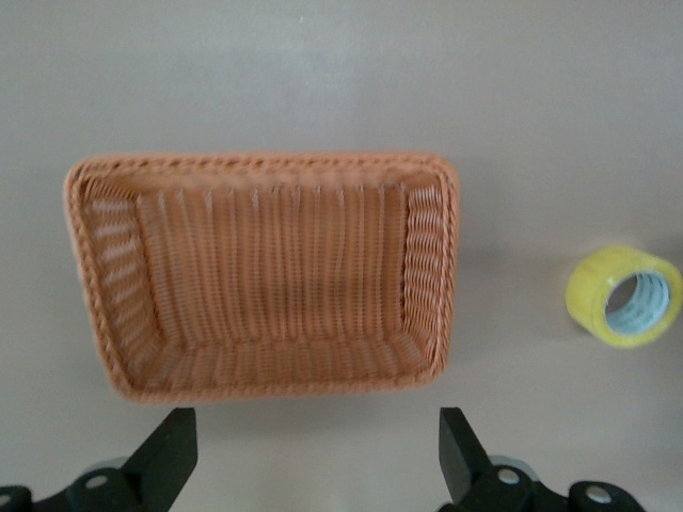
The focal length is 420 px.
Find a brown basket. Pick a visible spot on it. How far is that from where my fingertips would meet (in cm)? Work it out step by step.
Where the fingertips would meet: pixel (318, 416), depth ≈ 16.4 cm
Brown basket: pixel (268, 162), depth ≈ 35.3 cm
Forward = object depth - fingertip depth = 35.3 - 16.4 = 18.9 cm
Right of the fingertips ≈ -5.5 cm
Down from the fingertips ≈ -14.6 cm
Distance = sqrt(forward^2 + right^2 + down^2) = sqrt(18.9^2 + (-5.5)^2 + (-14.6)^2) = 24.5 cm
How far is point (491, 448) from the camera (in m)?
0.55
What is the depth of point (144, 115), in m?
0.39
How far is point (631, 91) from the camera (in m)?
0.43
